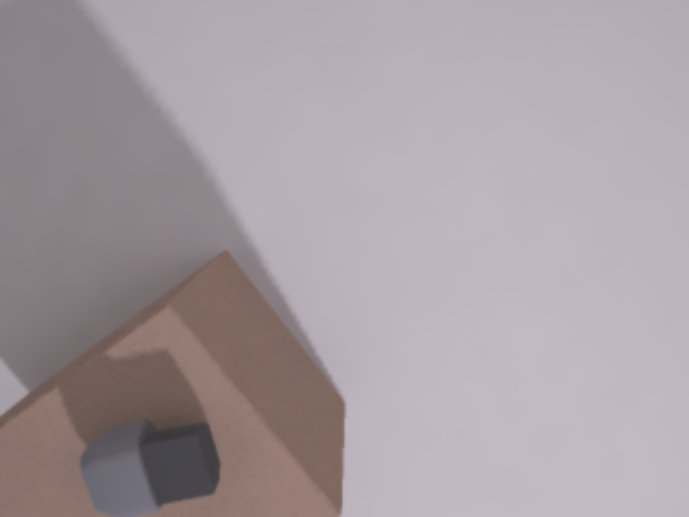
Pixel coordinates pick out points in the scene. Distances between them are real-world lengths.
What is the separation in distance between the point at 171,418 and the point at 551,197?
6.55 inches

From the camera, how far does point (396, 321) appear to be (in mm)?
265

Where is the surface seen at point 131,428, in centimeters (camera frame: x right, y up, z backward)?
(-5.9, -4.7, -17.6)

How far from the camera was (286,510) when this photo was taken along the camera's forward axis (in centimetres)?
18.9

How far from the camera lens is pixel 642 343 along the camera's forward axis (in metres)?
0.266

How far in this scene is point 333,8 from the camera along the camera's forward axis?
0.794ft

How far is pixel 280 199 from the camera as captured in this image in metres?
0.256

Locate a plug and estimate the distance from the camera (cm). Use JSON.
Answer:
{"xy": [149, 468], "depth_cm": 17.1}

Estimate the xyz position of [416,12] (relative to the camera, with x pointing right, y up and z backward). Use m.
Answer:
(0.027, 0.091, -0.242)

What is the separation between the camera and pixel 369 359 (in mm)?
269

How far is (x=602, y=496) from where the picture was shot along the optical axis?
28.0cm

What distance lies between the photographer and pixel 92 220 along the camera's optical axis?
259mm
